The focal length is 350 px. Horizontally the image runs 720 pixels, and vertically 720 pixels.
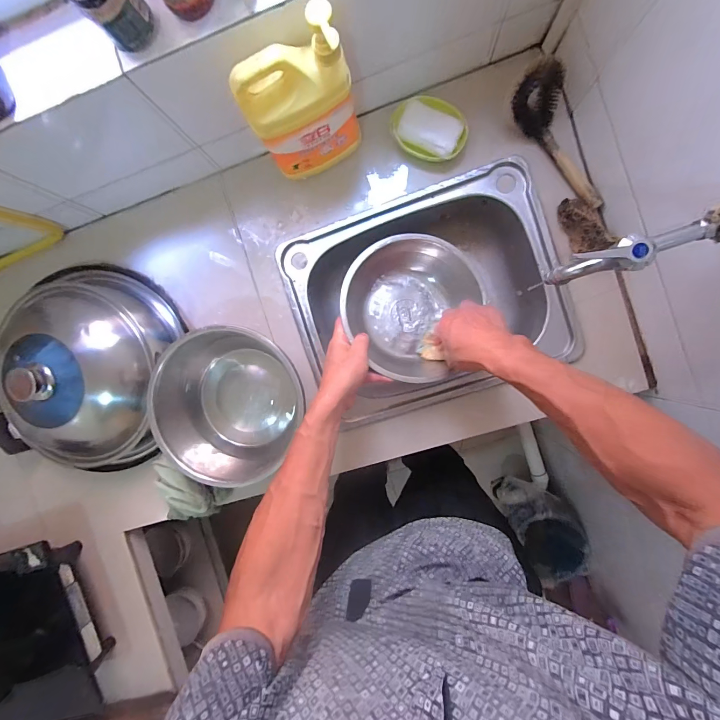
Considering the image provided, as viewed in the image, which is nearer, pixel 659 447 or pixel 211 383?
pixel 659 447

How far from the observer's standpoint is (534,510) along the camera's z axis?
121.6 cm

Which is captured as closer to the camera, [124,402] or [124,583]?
[124,402]

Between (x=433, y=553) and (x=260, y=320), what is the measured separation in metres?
0.486

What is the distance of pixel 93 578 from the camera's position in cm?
75.5

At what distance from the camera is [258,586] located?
1.210 feet

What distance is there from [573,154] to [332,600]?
2.722 feet

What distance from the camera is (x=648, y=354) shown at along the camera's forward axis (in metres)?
0.589

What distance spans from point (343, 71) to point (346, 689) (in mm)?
646

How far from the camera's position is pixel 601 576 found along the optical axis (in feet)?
4.181

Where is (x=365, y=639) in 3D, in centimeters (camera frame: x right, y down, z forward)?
(0.5, 26.5, 33.1)

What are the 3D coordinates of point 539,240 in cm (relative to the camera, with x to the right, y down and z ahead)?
(31.0, -20.6, 60.4)

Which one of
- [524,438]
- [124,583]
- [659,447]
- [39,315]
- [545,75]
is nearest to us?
[659,447]

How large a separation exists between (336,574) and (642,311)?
2.154 feet

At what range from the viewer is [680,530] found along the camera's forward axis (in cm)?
30.0

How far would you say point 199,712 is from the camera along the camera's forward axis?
0.255 metres

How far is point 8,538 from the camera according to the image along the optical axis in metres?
0.770

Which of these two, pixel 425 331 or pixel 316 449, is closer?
pixel 316 449

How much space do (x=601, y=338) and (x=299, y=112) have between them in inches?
23.89

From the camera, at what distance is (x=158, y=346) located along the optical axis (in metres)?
0.671

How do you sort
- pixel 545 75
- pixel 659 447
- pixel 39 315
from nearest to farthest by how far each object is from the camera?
pixel 659 447
pixel 545 75
pixel 39 315

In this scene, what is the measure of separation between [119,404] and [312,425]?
1.303 ft

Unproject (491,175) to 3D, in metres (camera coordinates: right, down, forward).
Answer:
(0.230, -0.324, 0.613)
